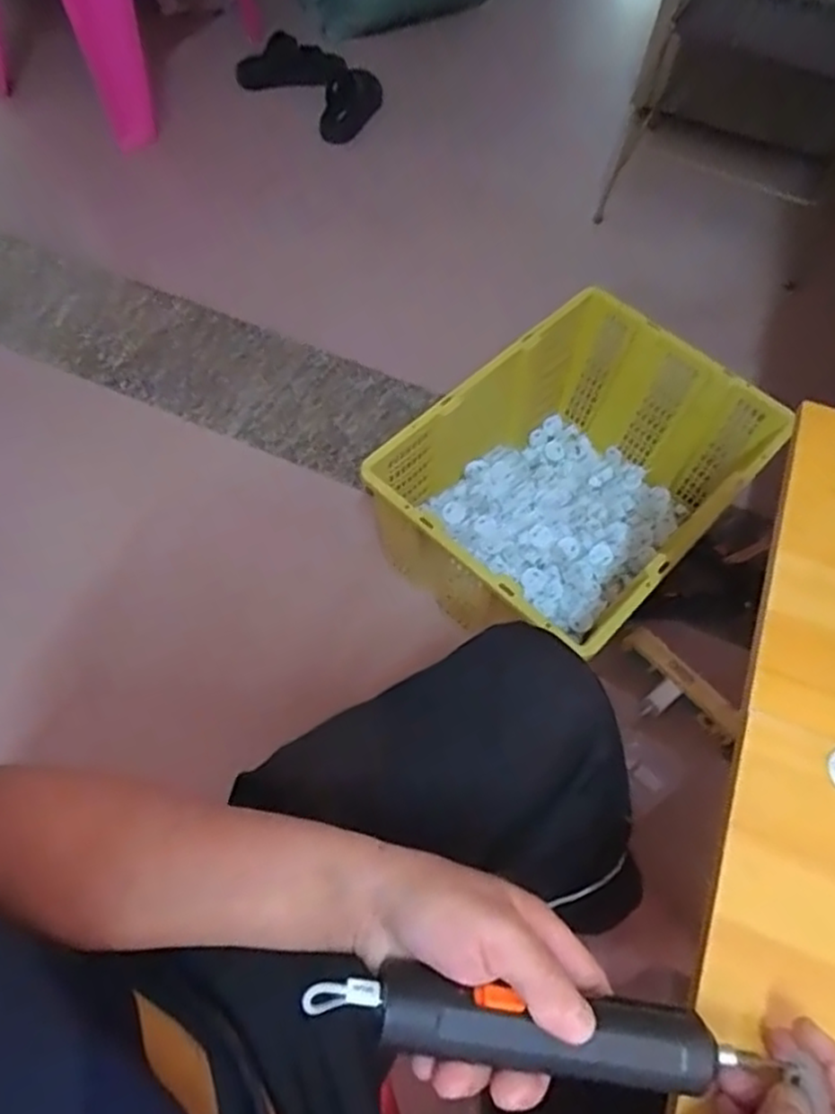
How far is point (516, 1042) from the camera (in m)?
0.319
